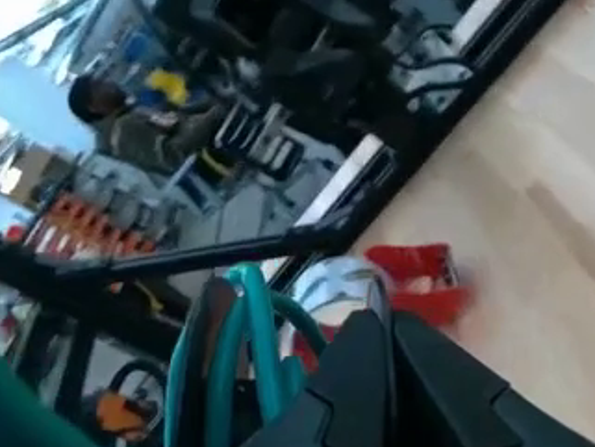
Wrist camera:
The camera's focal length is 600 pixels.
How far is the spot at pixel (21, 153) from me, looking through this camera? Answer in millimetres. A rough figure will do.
Estimated at 4399 mm.
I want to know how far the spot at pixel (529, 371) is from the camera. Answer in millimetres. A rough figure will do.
335 mm.
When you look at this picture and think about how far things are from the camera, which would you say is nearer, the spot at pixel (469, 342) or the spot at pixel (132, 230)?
That would be the spot at pixel (469, 342).
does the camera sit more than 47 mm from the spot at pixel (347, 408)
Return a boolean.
True
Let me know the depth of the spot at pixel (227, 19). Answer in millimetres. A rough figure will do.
402 mm or so.
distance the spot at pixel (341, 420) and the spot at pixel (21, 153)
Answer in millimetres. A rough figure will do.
I'd say 4803 mm.
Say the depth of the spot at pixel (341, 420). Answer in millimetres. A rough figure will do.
63 mm.
